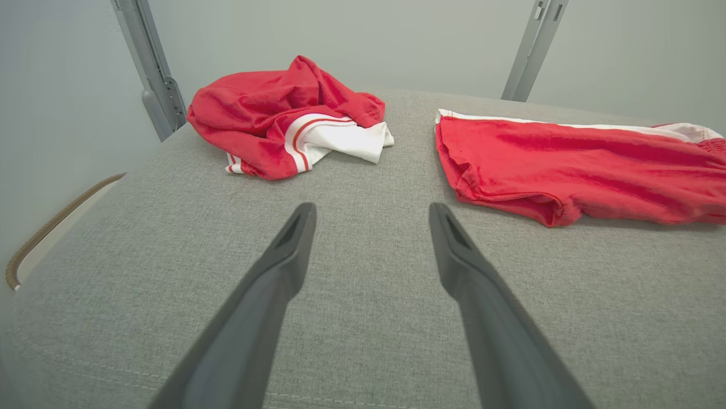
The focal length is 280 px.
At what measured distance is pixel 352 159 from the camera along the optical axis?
309mm

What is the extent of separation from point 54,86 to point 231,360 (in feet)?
2.367

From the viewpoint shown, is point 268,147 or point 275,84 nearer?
point 268,147

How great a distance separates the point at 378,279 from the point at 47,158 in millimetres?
647

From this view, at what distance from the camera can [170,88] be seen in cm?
82.2

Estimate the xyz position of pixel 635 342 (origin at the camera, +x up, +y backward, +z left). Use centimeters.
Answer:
(-9.9, -19.5, -19.5)

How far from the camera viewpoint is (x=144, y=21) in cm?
69.3

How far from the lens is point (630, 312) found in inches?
8.15

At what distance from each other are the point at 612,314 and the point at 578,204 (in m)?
0.089

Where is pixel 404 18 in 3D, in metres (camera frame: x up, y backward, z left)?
(0.456, -0.675, -0.101)

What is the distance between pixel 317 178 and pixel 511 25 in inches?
27.29

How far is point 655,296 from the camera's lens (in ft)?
0.704

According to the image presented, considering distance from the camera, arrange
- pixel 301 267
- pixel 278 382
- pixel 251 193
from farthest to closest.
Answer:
pixel 251 193 → pixel 278 382 → pixel 301 267

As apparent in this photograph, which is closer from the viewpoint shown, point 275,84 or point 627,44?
point 275,84

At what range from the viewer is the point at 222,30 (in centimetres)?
72.5

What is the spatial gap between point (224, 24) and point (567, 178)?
846 mm

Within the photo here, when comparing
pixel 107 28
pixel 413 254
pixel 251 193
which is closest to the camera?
pixel 413 254

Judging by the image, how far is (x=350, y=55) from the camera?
74.3 centimetres

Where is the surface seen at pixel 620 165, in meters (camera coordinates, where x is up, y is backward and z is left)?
(0.039, -0.279, -0.262)

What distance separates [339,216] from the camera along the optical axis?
25.2 centimetres

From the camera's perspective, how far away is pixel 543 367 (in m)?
0.054

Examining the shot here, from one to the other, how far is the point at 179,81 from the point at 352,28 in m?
0.549

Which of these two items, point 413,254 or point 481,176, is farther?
point 481,176
